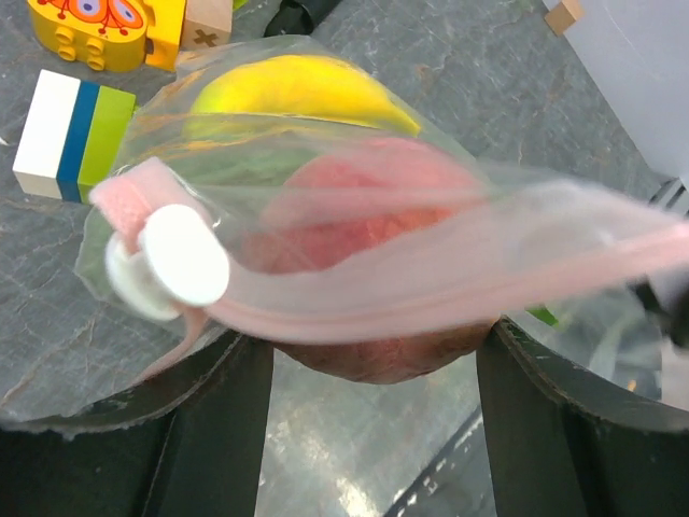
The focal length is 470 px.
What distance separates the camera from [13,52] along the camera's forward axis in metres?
0.301

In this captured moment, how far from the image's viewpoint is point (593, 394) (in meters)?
0.075

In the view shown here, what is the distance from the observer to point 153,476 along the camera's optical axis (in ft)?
0.216

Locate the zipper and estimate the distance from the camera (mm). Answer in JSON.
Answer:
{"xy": [438, 302], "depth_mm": 84}

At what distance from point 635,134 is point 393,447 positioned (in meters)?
0.533

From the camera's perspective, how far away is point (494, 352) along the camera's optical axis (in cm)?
11.7

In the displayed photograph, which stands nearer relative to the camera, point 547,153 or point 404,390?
point 404,390

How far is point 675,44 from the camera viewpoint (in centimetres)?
51.1

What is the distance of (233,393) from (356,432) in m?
0.244

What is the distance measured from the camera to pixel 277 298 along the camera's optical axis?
0.095 m

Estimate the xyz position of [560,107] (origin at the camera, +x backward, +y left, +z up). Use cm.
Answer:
(-51.8, -25.1, 17.6)

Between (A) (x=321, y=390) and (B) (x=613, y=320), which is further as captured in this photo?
(B) (x=613, y=320)

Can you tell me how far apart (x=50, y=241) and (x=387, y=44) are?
0.319m

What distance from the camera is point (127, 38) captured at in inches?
11.81

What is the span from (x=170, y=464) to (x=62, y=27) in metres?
0.307

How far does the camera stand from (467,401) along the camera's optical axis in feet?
1.195

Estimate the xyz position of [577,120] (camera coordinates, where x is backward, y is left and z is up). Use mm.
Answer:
(-526, -276, 164)

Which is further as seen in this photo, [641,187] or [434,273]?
[641,187]
